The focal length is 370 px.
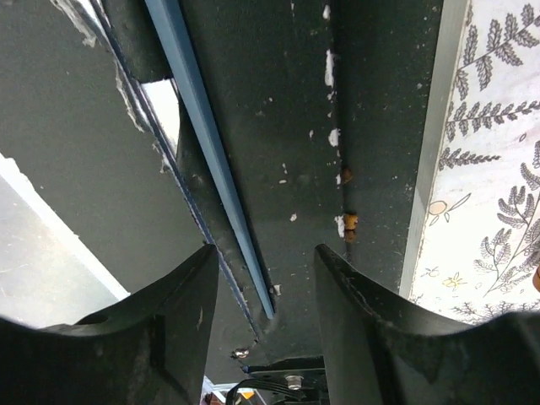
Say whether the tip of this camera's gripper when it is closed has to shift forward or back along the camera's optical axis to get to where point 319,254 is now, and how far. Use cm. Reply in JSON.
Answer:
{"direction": "back", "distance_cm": 1.8}

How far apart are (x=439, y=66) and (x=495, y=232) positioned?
0.294ft

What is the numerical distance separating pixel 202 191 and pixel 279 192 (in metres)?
0.031

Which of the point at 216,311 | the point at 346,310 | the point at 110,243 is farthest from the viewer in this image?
the point at 216,311

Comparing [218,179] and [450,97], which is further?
[218,179]

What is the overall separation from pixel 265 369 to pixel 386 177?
18.3cm

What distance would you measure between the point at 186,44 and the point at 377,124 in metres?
0.079

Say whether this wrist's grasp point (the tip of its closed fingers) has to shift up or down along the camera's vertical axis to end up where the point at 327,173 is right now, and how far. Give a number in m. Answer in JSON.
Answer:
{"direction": "up", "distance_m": 0.031}

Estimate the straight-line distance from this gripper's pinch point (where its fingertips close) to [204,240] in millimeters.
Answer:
31

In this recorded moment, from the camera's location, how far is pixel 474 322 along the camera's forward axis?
23.2 cm

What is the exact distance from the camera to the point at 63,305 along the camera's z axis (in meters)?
0.209

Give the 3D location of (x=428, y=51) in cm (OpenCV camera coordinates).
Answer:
(5.2, -5.0, 12.0)

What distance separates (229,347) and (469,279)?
156 mm

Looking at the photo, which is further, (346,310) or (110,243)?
(110,243)

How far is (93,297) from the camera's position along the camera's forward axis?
0.666 feet

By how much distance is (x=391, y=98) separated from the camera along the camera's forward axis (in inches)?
5.35

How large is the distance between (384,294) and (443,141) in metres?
0.068

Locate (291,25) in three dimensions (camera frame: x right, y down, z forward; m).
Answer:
(0.006, -0.049, 0.102)

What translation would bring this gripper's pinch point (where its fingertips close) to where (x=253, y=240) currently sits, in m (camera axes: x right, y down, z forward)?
(-0.006, -0.002, 0.022)

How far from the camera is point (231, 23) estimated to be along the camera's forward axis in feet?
0.331

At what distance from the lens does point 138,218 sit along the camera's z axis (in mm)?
154

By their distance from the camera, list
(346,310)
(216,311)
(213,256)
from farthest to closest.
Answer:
(216,311), (213,256), (346,310)

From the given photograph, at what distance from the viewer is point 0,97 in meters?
0.114

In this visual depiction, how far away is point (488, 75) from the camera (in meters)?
0.113

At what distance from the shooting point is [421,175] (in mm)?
155

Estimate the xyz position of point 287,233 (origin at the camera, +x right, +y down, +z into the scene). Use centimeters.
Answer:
(0.8, 1.4, 16.6)

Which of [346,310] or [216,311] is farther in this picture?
[216,311]
